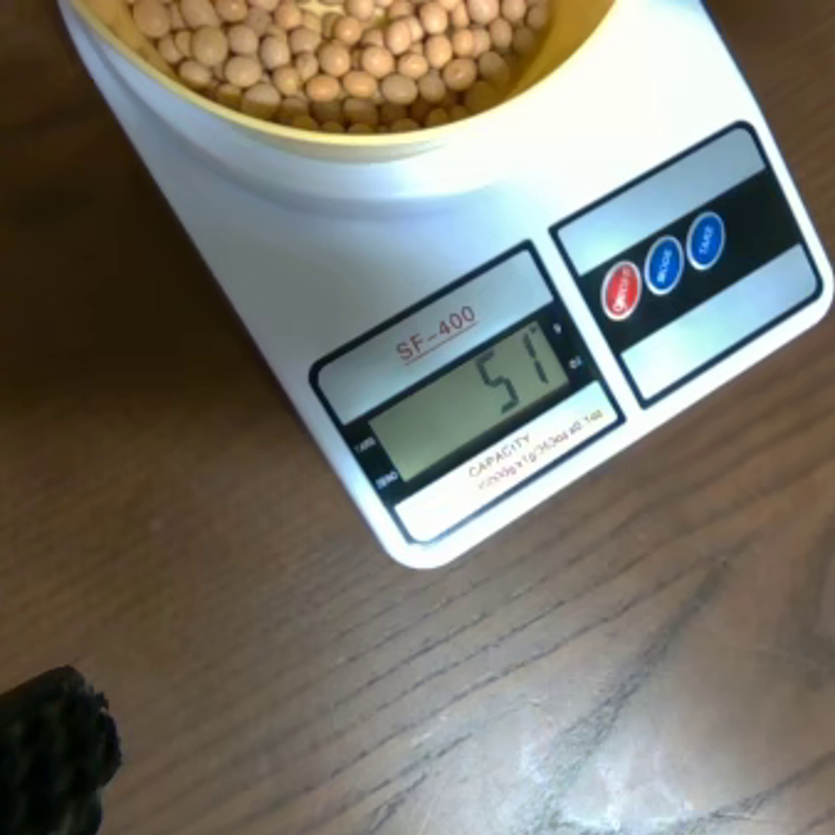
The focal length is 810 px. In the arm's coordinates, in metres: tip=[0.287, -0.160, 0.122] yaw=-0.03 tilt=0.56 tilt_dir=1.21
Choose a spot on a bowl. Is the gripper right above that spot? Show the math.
Bowl: pixel (255, 112)
Going straight down, the gripper lands at: (400, 598)
Error right in the image ≈ -0.036 m
Error up in the image ≈ 0.107 m
Image right, in the arm's axes = (cos(yaw), sin(yaw)) = (cos(-0.03), sin(-0.03)) = (1.000, -0.030)
Image up, in the arm's axes = (-sin(yaw), cos(yaw)) = (0.030, 1.000)
Move = error right × image right + error up × image up = -0.036 × (1.000, -0.030) + 0.107 × (0.030, 1.000) = (-0.033, 0.108) m
Goal = tip + move = (0.287, -0.160) + (-0.033, 0.108) = (0.254, -0.052) m
Distance to move = √((-0.033)² + 0.108²) = 0.113 m
Lined up (within 0.02 m)? 0.113 ≥ 0.02, so no
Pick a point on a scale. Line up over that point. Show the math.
Scale: pixel (685, 334)
Going straight down, the gripper lands at: (400, 598)
Error right in the image ≈ 0.077 m
Error up in the image ≈ 0.073 m
Image right, in the arm's axes = (cos(yaw), sin(yaw)) = (cos(-0.03), sin(-0.03)) = (1.000, -0.030)
Image up, in the arm's axes = (-sin(yaw), cos(yaw)) = (0.030, 1.000)
Move = error right × image right + error up × image up = 0.077 × (1.000, -0.030) + 0.073 × (0.030, 1.000) = (0.079, 0.071) m
Goal = tip + move = (0.287, -0.160) + (0.079, 0.071) = (0.366, -0.089) m
Distance to move = √(0.079² + 0.071²) = 0.106 m
Lined up to begin with (within 0.02 m)? 0.106 ≥ 0.02, so no
